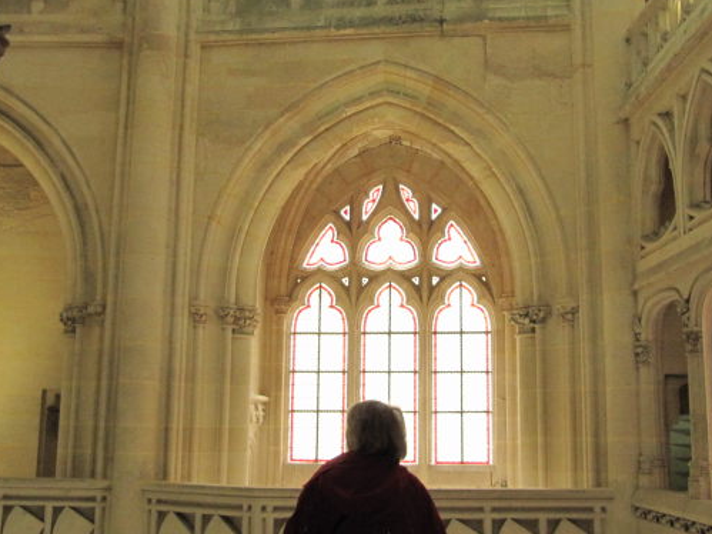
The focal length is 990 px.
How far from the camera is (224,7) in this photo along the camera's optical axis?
12.0 metres

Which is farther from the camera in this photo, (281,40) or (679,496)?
(281,40)

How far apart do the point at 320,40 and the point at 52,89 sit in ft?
10.6

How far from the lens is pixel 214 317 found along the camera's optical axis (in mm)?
11489

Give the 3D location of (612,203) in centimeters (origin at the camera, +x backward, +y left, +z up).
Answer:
(-1067, -280, 69)

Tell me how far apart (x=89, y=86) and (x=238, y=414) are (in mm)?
4270

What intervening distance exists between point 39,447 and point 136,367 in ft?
12.4

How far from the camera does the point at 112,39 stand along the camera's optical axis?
11.8 m

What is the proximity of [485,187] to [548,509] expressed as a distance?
12.7 feet

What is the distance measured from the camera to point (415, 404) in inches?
577

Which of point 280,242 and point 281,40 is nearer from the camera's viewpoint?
point 281,40

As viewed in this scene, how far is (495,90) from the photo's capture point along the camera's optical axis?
11438 millimetres

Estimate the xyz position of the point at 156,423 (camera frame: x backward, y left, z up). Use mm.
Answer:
(-10926, 2199, -1722)

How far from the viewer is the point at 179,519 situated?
10.2 metres

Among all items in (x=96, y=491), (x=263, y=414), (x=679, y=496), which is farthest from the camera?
(x=263, y=414)

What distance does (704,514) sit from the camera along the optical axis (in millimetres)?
8092

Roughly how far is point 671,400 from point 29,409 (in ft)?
28.7

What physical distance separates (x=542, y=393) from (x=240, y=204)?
4.13 m

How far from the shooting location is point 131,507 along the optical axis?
416 inches

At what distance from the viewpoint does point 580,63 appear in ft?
36.7

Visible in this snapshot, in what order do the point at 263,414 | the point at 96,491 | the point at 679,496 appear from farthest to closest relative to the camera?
the point at 263,414, the point at 96,491, the point at 679,496

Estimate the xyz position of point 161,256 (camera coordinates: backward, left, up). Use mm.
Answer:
(-11251, 2201, 122)
